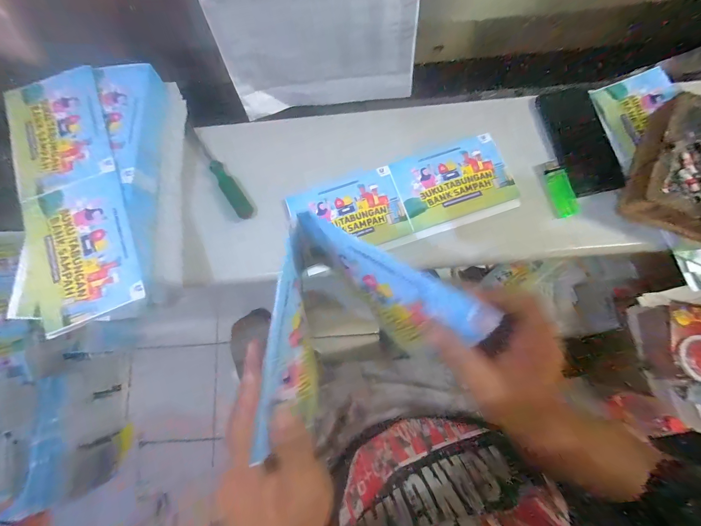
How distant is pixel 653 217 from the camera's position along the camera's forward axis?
15.84 inches

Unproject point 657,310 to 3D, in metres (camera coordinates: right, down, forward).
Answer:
(0.698, 0.107, 0.696)

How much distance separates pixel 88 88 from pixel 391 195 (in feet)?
1.301

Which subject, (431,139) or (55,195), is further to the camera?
(431,139)

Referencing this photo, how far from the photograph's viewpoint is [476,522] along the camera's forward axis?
266mm

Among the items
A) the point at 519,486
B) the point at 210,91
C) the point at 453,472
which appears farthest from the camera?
the point at 210,91

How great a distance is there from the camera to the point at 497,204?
416mm

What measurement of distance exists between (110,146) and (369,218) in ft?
1.043

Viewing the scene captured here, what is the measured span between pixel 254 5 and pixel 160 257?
36.3 centimetres

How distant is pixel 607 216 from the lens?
0.447m

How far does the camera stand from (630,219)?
0.425 metres

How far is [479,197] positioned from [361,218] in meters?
0.161

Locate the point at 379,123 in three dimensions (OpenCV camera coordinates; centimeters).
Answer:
(5.4, -26.3, 57.5)

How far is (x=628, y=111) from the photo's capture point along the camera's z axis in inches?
17.45

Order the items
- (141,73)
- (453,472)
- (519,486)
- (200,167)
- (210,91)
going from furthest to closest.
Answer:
(210,91) > (200,167) > (141,73) > (453,472) > (519,486)

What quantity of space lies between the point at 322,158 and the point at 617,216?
493 mm

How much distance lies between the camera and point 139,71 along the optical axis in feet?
1.229

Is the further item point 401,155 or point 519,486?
point 401,155

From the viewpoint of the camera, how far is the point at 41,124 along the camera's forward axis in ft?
1.182

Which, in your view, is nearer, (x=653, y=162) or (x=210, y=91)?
(x=653, y=162)

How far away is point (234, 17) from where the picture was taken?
1.395 feet

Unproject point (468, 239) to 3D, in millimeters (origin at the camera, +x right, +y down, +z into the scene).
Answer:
(161, -32, 417)

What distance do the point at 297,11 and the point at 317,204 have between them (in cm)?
27.1
